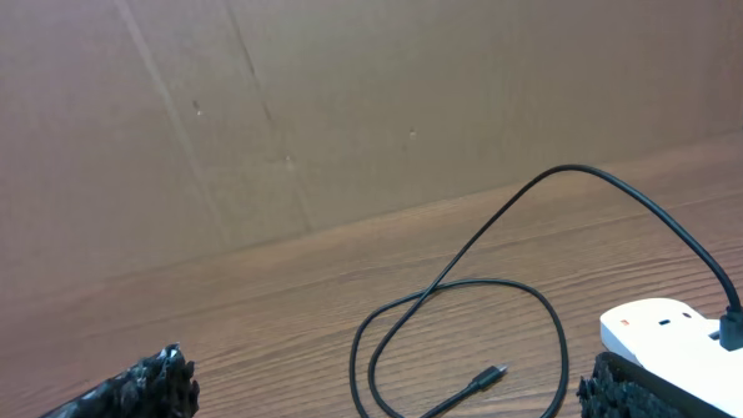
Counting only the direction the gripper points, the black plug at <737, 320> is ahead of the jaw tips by 97 mm.
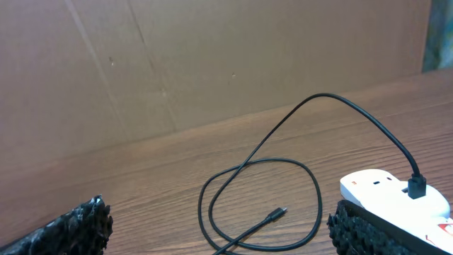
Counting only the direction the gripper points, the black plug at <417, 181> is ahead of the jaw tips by 97 mm.
